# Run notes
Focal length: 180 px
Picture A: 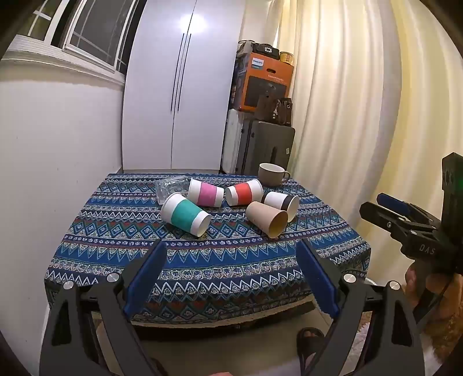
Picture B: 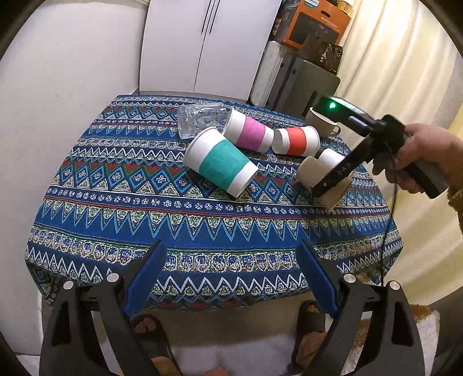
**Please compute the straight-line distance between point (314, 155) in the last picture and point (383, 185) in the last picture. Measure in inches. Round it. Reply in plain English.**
I get 27 inches.

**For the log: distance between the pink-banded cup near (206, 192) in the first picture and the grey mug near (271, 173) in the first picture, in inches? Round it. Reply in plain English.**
About 12 inches apart.

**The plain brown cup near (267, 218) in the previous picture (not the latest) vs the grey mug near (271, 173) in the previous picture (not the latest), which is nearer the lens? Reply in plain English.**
The plain brown cup is in front.

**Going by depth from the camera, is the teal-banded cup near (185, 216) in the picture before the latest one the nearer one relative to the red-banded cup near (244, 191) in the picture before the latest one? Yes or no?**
Yes

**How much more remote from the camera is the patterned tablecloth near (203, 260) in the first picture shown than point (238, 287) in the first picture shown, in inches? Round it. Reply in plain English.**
That's about 2 inches.

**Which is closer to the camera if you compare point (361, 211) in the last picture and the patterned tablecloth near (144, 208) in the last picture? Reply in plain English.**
The patterned tablecloth near (144, 208) in the last picture is nearer.

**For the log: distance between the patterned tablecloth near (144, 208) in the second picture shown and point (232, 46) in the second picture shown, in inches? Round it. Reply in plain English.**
roughly 58 inches

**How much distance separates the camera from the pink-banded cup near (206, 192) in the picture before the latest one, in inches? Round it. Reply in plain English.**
Estimated at 18 inches.

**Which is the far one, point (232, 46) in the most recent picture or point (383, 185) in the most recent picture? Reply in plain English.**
Point (232, 46) in the most recent picture, I'd say.

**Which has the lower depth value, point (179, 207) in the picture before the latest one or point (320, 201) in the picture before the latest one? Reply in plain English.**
Point (179, 207) in the picture before the latest one is nearer.

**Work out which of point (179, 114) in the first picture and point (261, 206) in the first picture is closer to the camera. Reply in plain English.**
That would be point (261, 206) in the first picture.

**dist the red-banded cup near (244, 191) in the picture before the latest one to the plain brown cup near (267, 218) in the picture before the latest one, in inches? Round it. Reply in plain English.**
Best guess: 5 inches.

